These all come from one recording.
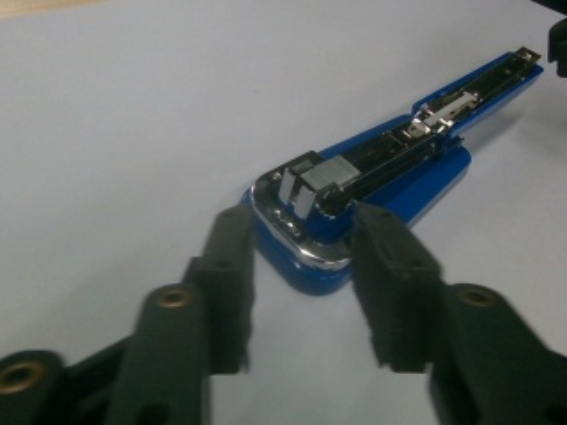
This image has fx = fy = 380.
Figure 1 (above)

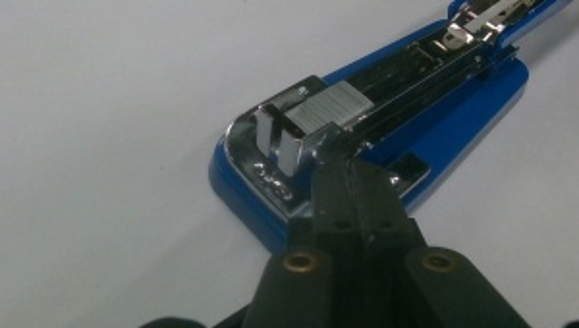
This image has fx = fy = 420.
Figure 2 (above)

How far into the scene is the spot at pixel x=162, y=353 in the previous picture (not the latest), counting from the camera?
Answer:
58 millimetres
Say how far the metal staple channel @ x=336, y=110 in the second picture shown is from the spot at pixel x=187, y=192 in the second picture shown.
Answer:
53 millimetres
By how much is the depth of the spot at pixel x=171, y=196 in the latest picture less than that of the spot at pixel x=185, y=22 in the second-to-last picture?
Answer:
142 millimetres
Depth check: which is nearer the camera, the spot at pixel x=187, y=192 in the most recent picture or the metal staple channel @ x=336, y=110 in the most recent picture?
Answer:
the metal staple channel @ x=336, y=110 in the most recent picture
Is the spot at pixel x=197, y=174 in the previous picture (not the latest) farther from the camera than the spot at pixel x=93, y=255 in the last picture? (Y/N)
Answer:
Y
